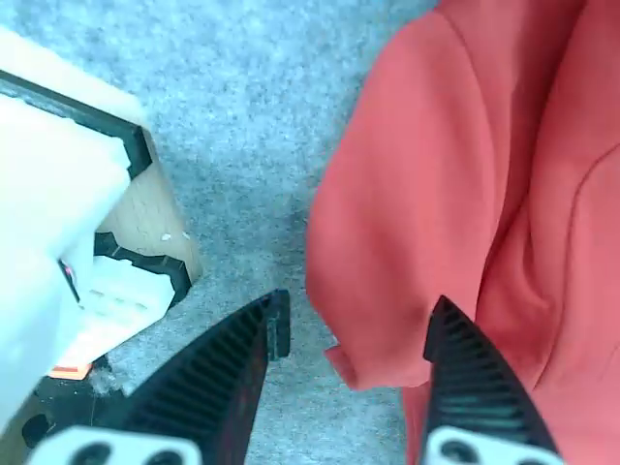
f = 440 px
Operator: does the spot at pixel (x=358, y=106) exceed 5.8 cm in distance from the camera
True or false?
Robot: true
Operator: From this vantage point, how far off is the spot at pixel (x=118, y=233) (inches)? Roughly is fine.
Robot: About 7 in.
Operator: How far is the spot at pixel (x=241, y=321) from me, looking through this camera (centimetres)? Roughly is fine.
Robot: Looks like 11 cm.
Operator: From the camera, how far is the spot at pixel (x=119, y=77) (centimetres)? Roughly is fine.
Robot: Its depth is about 13 cm.
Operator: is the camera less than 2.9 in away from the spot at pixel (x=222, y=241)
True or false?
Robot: false
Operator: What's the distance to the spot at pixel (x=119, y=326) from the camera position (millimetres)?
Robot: Estimated at 165 mm.
